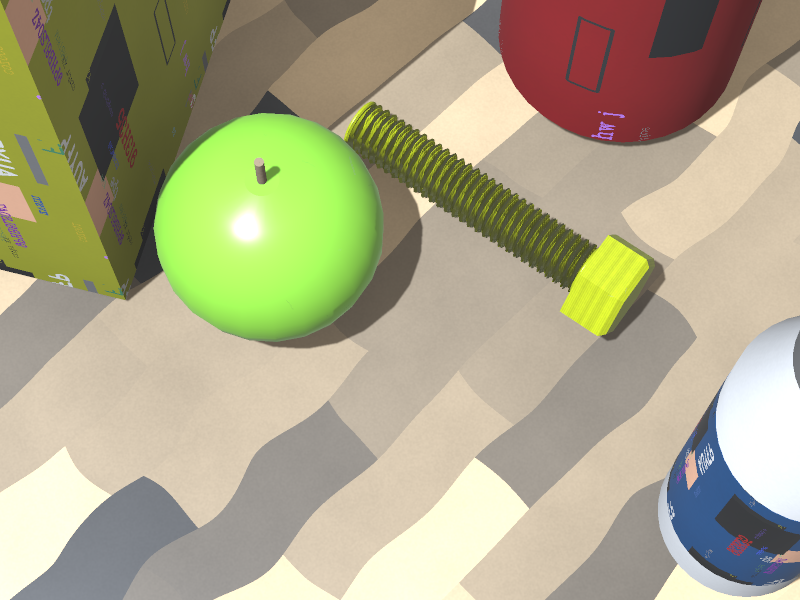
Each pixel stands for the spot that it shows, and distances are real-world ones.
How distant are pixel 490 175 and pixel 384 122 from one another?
3.8 centimetres

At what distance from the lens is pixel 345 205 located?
15.57 inches

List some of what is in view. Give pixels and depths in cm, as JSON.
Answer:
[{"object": "bolt", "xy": [507, 220], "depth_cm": 42.8}]

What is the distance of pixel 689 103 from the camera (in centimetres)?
43.9

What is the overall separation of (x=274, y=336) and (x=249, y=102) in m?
0.090

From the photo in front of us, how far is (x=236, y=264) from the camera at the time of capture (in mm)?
389

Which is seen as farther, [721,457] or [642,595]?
[642,595]

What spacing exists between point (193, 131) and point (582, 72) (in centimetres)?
11.8

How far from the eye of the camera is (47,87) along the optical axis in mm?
333

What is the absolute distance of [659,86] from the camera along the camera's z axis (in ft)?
1.388

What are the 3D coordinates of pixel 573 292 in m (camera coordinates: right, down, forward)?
(0.047, -0.002, 0.420)

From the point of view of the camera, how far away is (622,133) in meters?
0.448

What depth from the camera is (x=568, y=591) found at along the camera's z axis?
1.341 feet

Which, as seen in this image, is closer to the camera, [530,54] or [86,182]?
[86,182]

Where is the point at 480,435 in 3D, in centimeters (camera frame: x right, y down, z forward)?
(2.2, 3.7, 42.5)

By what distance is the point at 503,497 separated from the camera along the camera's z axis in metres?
0.418

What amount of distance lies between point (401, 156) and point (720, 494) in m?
0.141

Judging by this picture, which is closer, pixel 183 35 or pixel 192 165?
pixel 192 165
